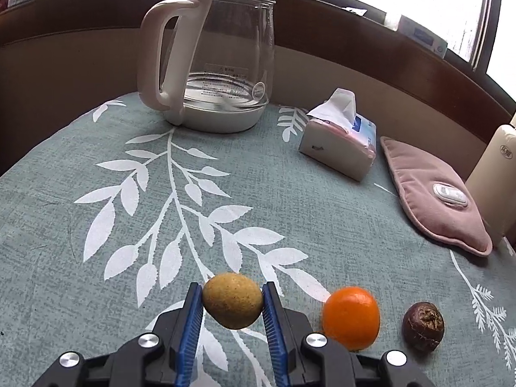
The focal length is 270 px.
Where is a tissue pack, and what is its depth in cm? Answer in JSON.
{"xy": [338, 140], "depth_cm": 28.6}
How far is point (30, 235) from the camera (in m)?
0.152
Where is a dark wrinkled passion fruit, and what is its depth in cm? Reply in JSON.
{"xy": [423, 326], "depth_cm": 14.4}
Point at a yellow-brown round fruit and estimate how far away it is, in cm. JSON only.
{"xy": [232, 300], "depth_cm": 10.7}
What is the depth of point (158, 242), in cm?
17.8
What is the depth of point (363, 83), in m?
0.420
